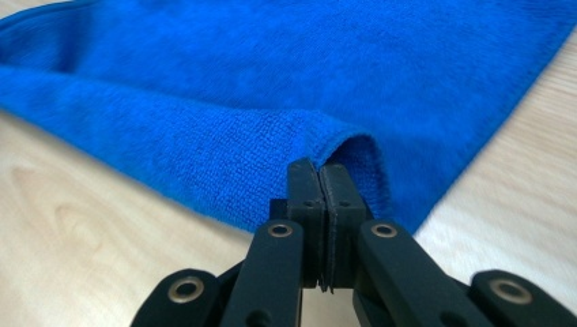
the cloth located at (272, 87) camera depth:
17.0 centimeters
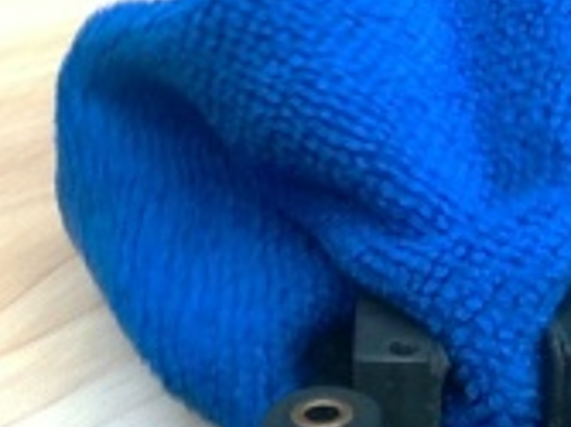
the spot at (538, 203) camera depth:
8.3 centimeters
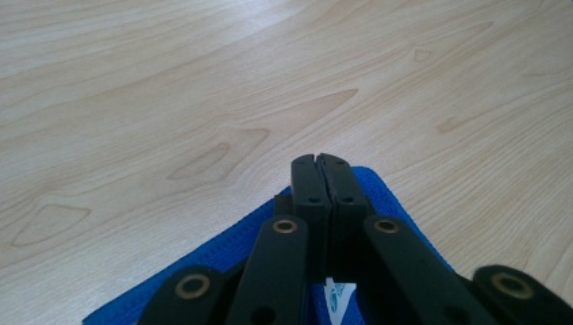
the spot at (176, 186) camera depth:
15.1 centimeters
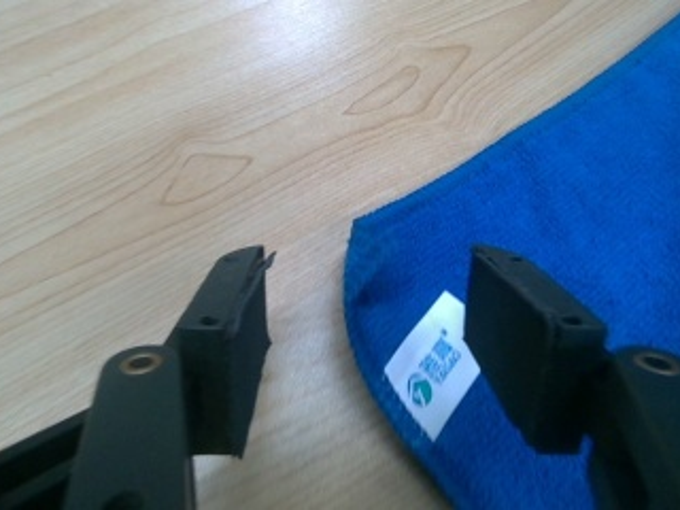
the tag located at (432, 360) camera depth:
12.4 centimeters
